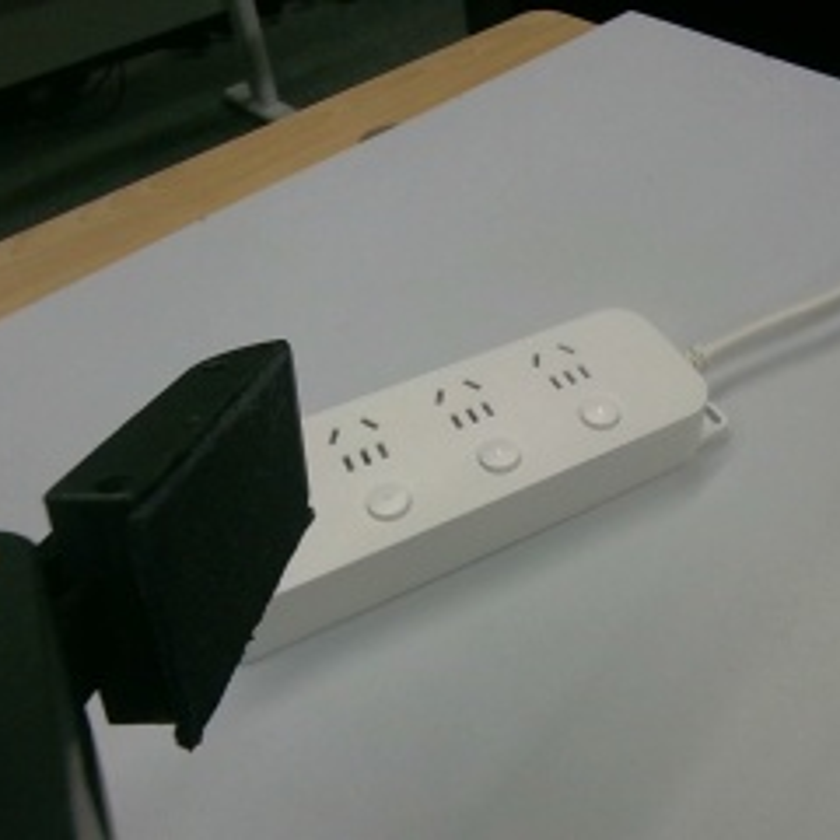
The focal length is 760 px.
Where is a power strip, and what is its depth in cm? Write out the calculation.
Location: (484, 449)
Edges: (413, 378), (491, 551)
Size in the image = sqrt((491 - 413)^2 + (551 - 378)^2) = 190 px
Actual size ≈ 7.4 cm
Depth = focal length * actual size / size in the image = 760 * 7.4 / 190 = 29.6 cm
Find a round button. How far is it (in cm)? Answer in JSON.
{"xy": [390, 498], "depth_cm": 25.7}
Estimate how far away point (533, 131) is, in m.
0.51
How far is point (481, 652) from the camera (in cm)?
25.3
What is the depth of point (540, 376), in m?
0.30
